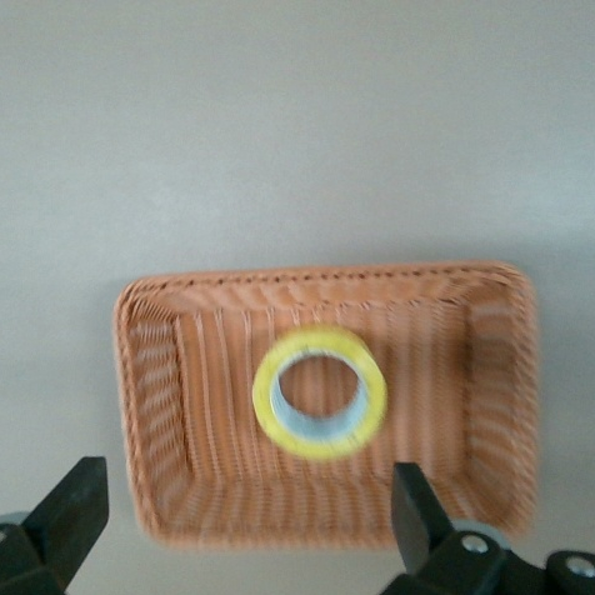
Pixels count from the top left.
### How close are the fingertips to the yellow tape roll at pixel column 320, row 438, distance-wise, in cm? Digits only.
27.0

### How close are the fingertips to the brown basket at pixel column 448, row 328, distance-wise, in cm? Digits only.
32.8

